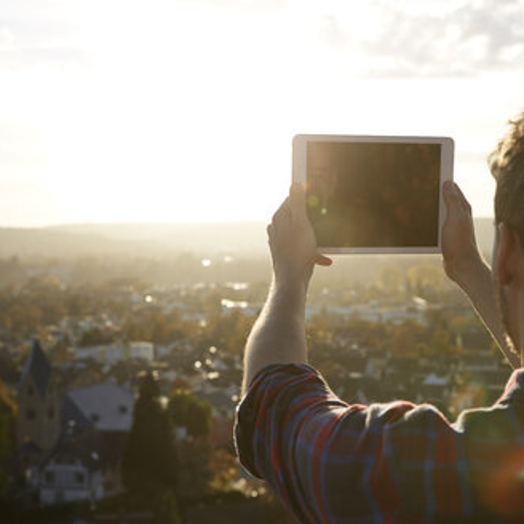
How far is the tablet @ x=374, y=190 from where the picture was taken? 222.1 cm
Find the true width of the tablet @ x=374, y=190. 16.4 cm
